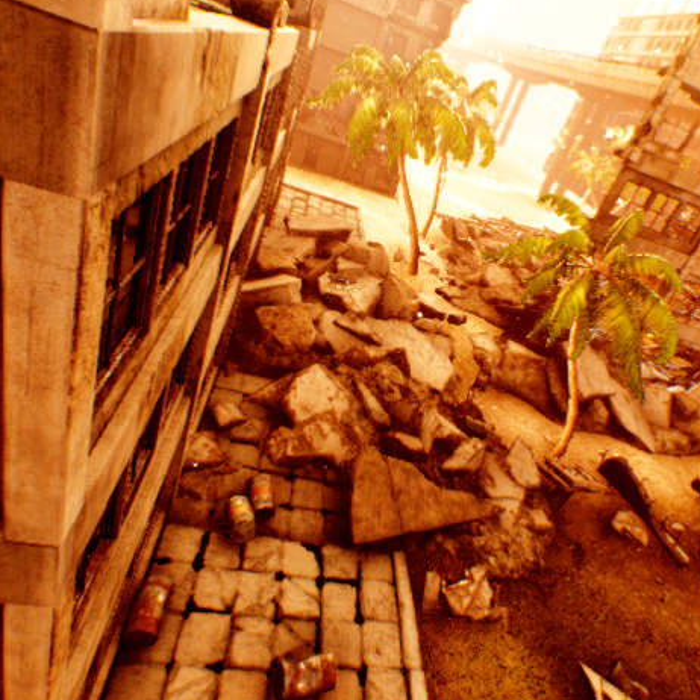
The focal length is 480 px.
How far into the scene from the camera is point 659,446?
63.0 feet

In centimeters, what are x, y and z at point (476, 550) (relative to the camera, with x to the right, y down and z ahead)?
(340, 522, 1305)

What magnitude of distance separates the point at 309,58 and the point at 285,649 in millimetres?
19397

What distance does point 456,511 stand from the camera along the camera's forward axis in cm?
1262

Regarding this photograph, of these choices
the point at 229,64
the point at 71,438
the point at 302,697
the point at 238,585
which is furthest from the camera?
the point at 238,585

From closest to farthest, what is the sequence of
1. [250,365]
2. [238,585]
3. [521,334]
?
[238,585]
[250,365]
[521,334]

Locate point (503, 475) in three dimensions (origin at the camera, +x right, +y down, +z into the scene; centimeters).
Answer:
(483, 382, 1505)

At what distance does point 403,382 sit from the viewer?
641 inches

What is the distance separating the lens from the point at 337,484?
1308 cm

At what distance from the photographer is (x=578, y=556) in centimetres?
1440

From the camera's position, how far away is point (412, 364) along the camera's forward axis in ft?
59.1

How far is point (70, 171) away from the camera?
6.75ft

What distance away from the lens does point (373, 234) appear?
30.1 meters

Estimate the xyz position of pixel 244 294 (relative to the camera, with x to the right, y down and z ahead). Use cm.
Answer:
(-327, -183, 1576)

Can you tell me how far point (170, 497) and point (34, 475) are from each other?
7991 millimetres

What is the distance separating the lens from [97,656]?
25.4 ft

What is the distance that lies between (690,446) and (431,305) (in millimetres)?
12703

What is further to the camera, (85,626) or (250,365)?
(250,365)

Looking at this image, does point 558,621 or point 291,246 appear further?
point 291,246

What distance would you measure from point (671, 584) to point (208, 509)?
13.5 metres

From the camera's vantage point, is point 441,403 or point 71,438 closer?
point 71,438

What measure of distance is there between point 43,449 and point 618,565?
1604cm

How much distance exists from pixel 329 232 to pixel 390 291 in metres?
4.23
